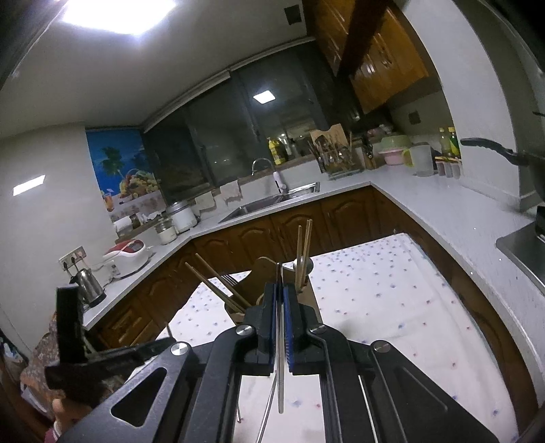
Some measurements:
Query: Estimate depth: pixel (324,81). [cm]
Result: approximately 158.1 centimeters
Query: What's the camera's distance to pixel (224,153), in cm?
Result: approximately 205.2 centimeters
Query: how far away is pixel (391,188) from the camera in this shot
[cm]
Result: approximately 88.1 centimeters
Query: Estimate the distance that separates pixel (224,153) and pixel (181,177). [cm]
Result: approximately 63.9 centimeters
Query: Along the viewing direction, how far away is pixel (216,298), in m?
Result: approximately 0.654 meters
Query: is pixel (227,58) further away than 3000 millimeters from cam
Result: no
